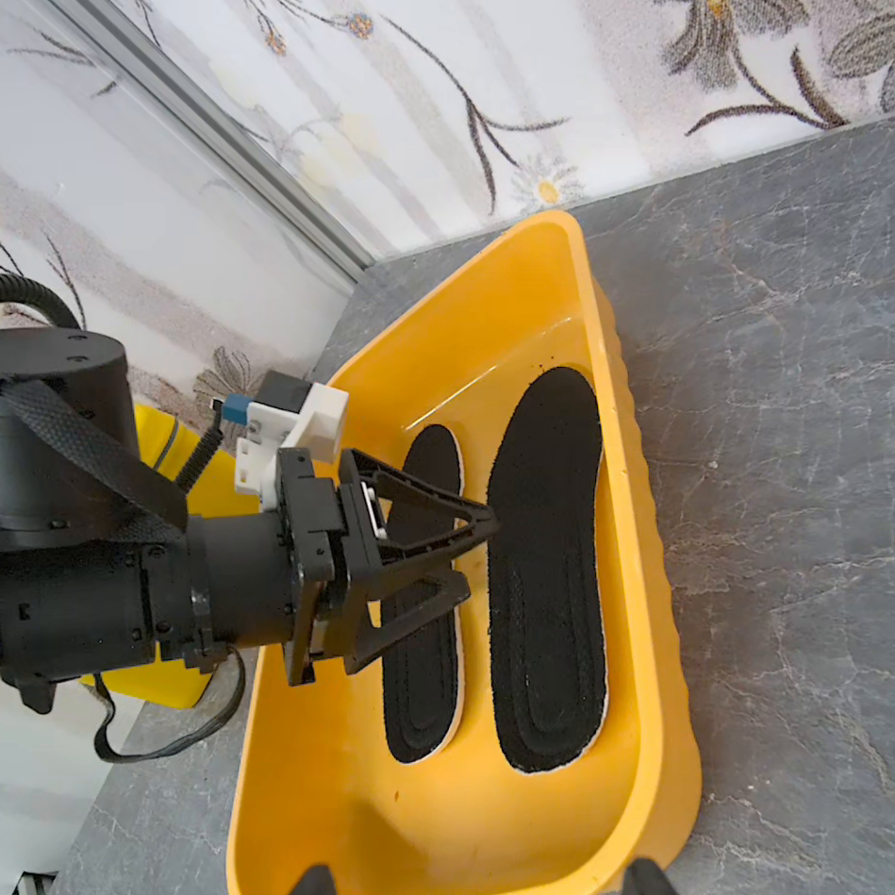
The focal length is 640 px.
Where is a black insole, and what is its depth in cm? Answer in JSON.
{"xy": [545, 467], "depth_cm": 37.1}
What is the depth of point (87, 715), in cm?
67.8
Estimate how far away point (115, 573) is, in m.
0.24
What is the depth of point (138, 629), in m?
0.25
